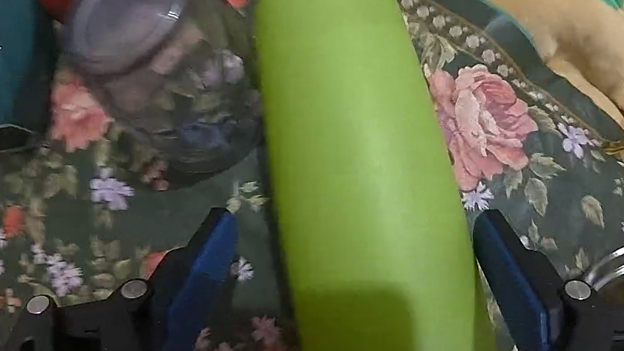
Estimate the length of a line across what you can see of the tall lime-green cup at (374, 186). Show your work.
True size ≈ 5.8 cm
Endpoints: (276, 210), (451, 168)
Size in pixels = √((451 − 276)² + (210 − 168)²) = 180 px
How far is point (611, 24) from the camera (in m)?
0.288
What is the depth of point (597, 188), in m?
0.157
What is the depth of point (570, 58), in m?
0.298
